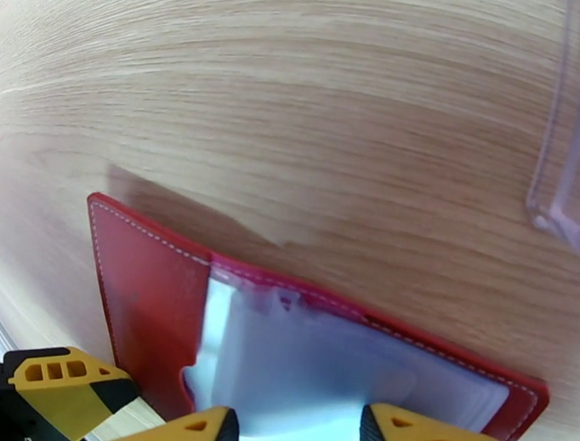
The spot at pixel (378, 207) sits 3 in from the camera.
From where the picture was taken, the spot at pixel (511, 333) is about 3 in away.
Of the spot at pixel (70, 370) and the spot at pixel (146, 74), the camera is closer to the spot at pixel (146, 74).
